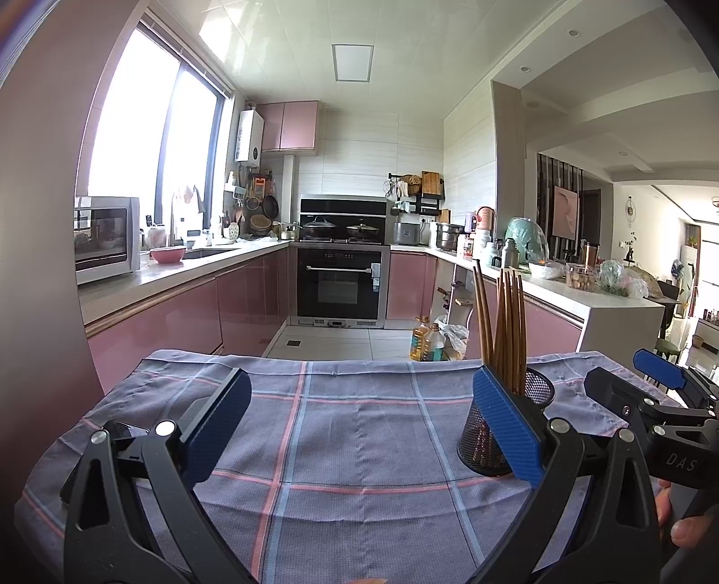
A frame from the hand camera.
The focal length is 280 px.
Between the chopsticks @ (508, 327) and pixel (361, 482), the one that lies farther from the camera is the chopsticks @ (508, 327).
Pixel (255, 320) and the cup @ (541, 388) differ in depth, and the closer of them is the cup @ (541, 388).
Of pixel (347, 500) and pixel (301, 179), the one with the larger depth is pixel (301, 179).
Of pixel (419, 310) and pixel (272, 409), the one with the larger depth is pixel (419, 310).
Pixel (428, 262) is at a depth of 239.5 cm.
